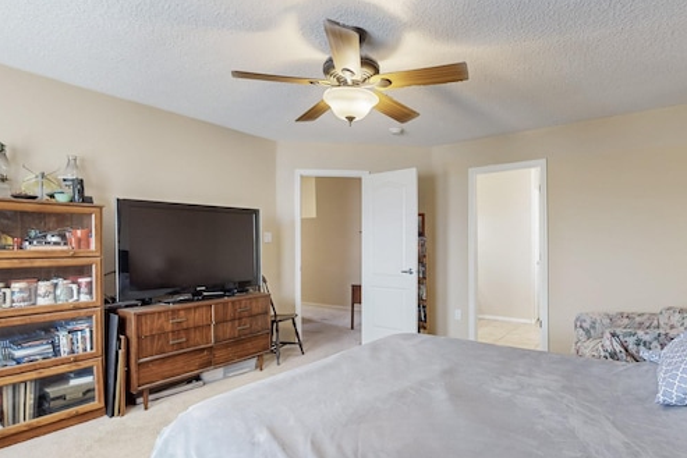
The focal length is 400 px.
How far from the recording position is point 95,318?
2825 mm

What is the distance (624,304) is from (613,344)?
133 cm

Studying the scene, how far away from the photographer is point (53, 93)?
3060 mm

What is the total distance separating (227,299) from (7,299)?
1437 mm

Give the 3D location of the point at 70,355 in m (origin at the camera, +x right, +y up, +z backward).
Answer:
(-1.80, -0.85, -2.70)

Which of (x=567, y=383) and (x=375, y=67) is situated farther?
(x=375, y=67)

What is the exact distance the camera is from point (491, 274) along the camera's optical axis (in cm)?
633

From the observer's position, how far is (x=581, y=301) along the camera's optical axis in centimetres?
368

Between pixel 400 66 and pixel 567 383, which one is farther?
pixel 400 66

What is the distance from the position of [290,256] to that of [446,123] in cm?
227

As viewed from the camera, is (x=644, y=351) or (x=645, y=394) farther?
(x=644, y=351)

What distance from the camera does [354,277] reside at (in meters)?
7.10

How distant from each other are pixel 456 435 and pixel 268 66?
244 cm

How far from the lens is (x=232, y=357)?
350cm

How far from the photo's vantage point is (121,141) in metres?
3.43

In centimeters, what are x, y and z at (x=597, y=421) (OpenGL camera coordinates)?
(84, -64, -124)

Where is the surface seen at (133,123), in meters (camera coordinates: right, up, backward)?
(-1.77, 0.89, -3.49)

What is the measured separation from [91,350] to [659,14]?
13.0 feet

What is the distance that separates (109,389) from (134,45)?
2281mm

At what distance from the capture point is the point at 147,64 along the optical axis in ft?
9.03

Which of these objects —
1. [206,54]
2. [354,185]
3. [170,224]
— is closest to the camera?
[206,54]

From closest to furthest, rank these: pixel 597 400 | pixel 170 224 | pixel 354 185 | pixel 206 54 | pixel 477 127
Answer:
pixel 597 400 → pixel 206 54 → pixel 170 224 → pixel 477 127 → pixel 354 185

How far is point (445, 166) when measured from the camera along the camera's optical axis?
472 cm
